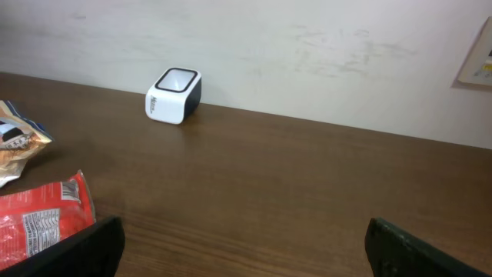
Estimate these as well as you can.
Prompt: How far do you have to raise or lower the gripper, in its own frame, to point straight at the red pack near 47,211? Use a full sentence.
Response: The TCP, moving up or down in the end effector's frame to center on the red pack near 47,211, needs to go 100 millimeters down.

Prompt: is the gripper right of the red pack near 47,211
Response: yes

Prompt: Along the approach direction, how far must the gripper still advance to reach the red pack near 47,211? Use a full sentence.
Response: In the gripper's forward direction, the gap from the tips to the red pack near 47,211 measures 121 millimeters.

